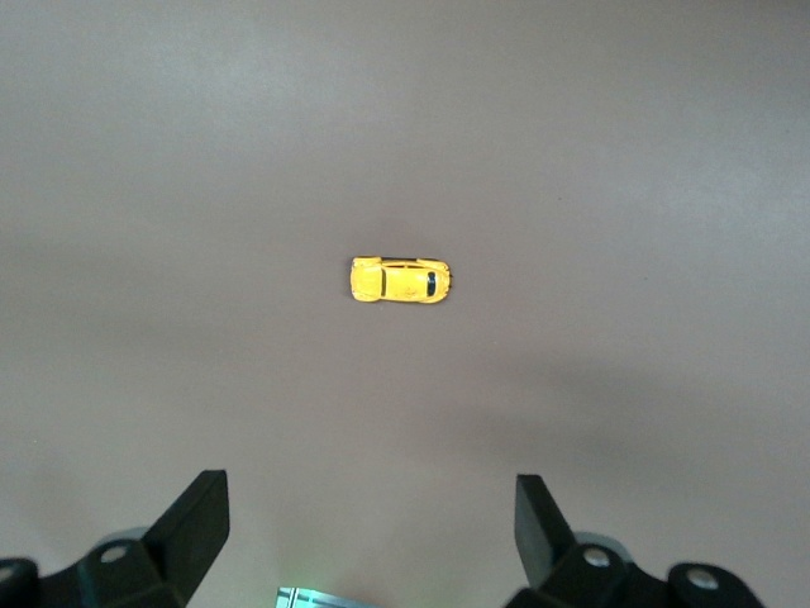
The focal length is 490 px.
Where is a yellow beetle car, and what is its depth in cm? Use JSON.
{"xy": [398, 279], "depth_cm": 50.7}
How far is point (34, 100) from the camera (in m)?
0.52
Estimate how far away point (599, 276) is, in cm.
53.6
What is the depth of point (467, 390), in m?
0.57
